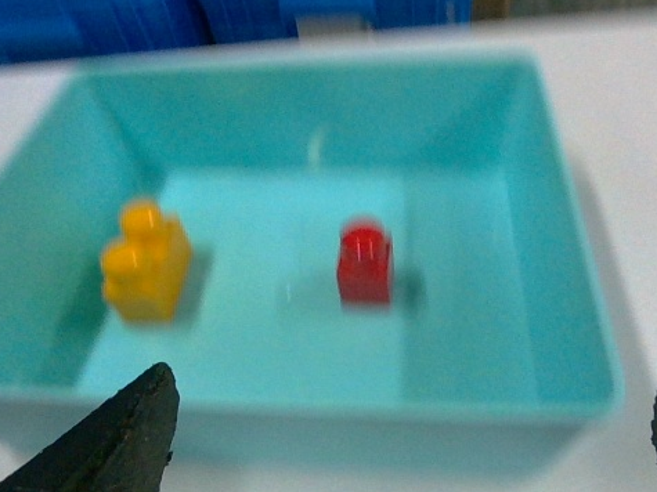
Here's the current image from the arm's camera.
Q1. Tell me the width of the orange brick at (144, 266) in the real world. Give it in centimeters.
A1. Approximately 5.2cm.

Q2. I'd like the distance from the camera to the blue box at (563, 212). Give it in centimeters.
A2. Estimated at 27.0cm.

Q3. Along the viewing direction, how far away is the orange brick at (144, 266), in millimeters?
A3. Roughly 322mm.

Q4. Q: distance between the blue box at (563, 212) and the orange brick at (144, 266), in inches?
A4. 9.2in or so.

